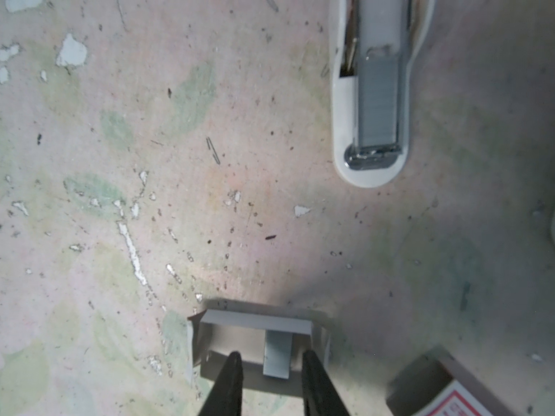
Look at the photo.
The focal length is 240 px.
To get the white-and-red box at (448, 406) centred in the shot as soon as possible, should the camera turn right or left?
Right
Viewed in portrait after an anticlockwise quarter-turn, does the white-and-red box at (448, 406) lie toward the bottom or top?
Top
